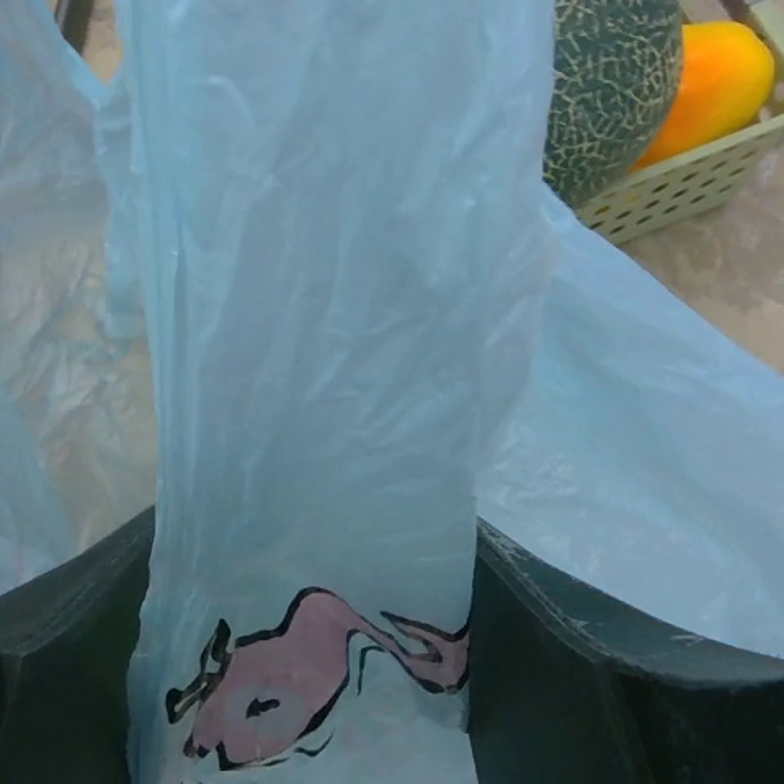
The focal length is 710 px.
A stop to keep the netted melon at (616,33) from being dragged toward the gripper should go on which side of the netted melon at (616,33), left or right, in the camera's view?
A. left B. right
A. left
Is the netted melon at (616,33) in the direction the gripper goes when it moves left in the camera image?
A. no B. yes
A. no
